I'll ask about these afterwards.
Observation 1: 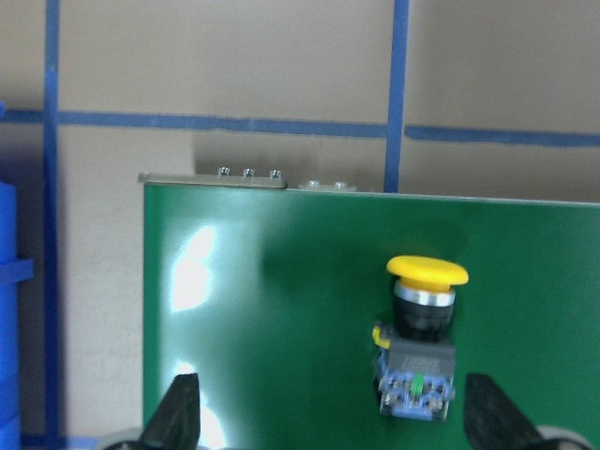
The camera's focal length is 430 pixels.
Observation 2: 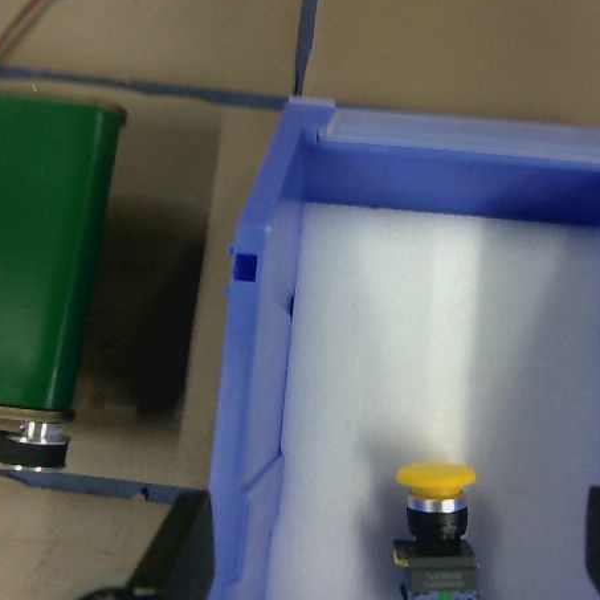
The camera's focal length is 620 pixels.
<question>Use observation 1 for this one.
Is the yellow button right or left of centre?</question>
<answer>right</answer>
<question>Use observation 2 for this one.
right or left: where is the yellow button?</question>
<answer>right</answer>
